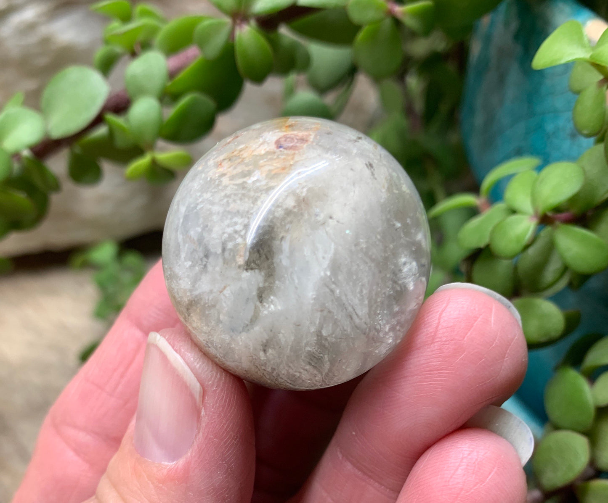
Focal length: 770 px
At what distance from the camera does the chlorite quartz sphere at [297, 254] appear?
Around 11 cm.
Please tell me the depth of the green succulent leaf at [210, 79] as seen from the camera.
Roughly 14 cm.
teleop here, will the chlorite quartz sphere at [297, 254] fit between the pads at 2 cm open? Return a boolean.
false
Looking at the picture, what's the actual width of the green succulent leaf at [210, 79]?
1 cm wide.
